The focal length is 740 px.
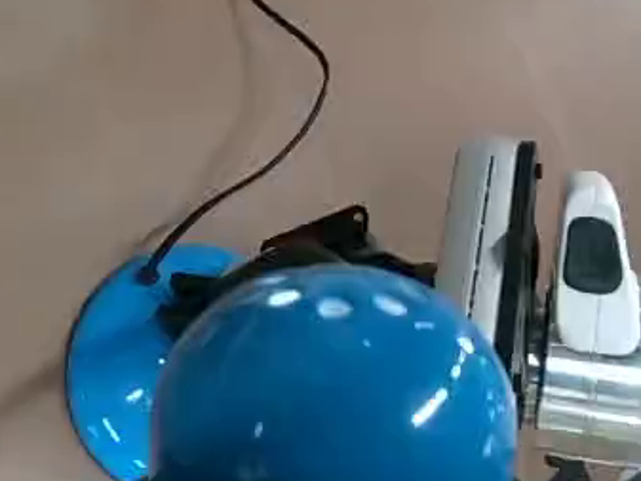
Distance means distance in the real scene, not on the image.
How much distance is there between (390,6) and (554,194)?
22.3 cm

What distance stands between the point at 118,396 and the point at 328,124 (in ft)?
0.767

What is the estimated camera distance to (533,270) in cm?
29.3

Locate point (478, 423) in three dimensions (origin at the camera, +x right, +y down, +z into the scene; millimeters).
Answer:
(23, 26, 106)

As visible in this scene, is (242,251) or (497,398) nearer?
(497,398)

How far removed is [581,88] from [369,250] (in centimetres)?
42.8

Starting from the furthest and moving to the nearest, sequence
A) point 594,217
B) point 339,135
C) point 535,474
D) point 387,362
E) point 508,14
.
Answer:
point 508,14, point 535,474, point 339,135, point 594,217, point 387,362

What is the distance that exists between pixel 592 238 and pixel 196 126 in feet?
0.885

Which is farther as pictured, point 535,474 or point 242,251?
point 535,474

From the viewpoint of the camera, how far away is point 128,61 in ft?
1.487

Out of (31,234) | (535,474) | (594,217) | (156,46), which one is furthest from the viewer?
(535,474)

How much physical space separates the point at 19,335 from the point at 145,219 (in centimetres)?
9.2

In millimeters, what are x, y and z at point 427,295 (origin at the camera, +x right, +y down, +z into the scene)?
(17, 9, 117)

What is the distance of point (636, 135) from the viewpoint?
742 millimetres

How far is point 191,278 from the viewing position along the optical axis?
0.425m

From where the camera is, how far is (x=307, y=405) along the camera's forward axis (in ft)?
0.333

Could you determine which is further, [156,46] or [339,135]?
[339,135]

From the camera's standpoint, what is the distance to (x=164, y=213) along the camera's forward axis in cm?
44.7

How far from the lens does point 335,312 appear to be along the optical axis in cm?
10.9

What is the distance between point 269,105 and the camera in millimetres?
503

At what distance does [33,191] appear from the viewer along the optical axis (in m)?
0.409

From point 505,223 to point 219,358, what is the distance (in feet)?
0.615

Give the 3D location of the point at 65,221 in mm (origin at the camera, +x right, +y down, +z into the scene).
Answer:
(-137, -11, 415)
